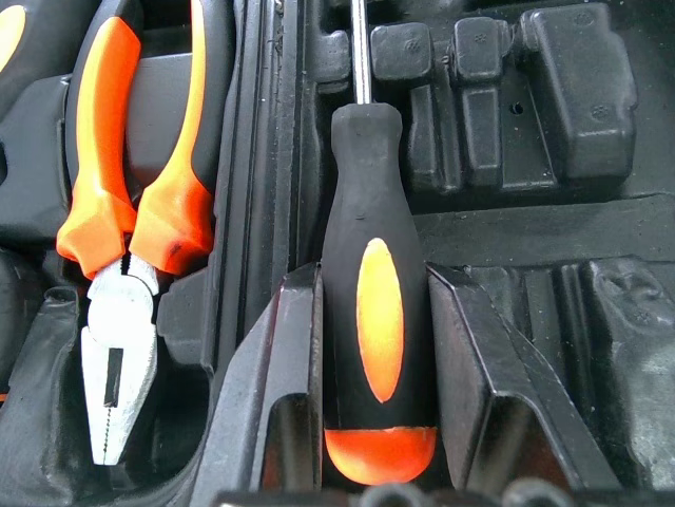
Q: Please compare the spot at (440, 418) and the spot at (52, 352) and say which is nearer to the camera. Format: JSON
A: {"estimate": "spot at (440, 418)"}
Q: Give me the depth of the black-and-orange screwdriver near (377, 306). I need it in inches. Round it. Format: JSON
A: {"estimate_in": 3}
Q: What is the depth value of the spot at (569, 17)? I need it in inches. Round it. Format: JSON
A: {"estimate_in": 4}
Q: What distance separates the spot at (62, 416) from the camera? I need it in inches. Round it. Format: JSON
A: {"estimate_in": 4}
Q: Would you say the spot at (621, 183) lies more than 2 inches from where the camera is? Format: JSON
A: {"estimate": true}
